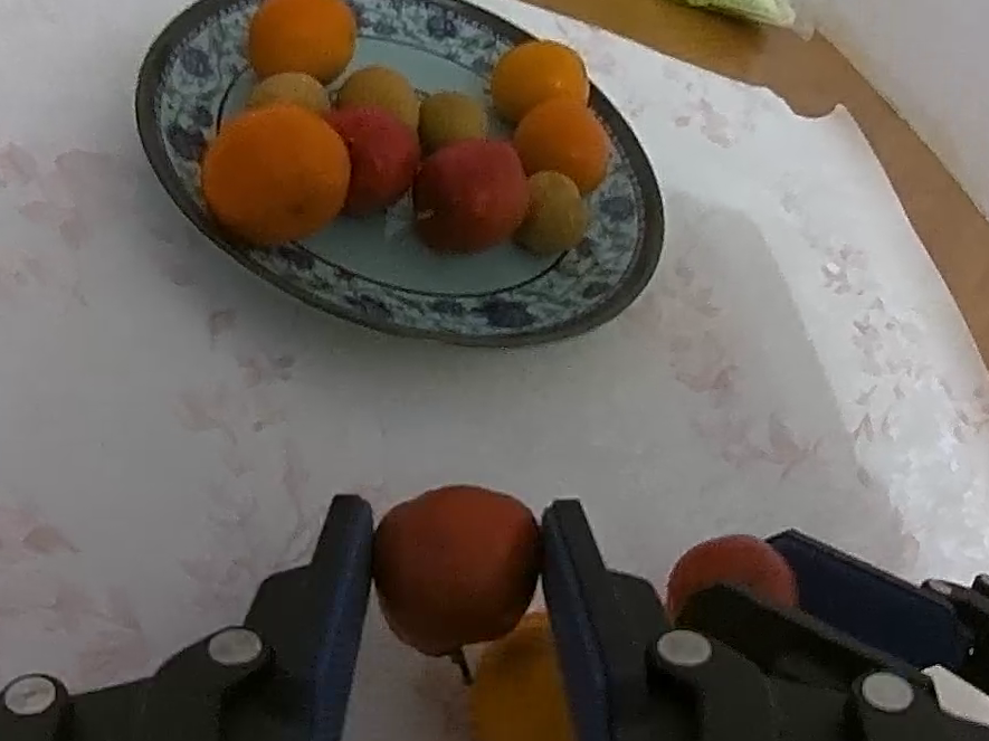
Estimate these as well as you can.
From this photo, how wide is the stray orange at pixel (276,164)? I need it in centimetres.

3.5 cm

What's the z-distance of the stray orange at pixel (276,164) from the camera? I need it in centimetres.

14.9 cm

Along the viewing direction, how far away is the patterned plate at pixel (363,271)? I need it in centimetres.

18.2 cm

